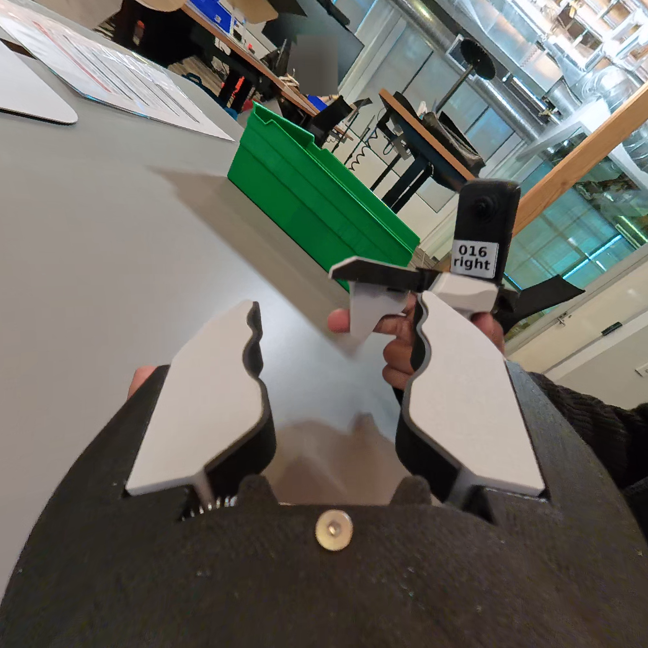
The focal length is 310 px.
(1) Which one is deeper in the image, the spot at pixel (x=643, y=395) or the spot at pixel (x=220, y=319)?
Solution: The spot at pixel (x=643, y=395)
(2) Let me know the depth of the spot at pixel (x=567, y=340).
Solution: 122.1 inches
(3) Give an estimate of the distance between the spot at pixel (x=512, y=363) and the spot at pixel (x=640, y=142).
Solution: 176.4 inches
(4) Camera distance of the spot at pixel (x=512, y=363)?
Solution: 3.3 inches
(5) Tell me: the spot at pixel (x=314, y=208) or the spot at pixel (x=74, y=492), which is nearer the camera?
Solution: The spot at pixel (x=74, y=492)
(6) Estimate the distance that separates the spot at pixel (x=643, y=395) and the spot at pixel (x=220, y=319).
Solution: 137.9 inches
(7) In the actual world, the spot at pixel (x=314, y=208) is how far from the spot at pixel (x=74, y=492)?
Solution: 15.6 inches
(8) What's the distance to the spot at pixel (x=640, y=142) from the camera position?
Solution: 111.2 inches
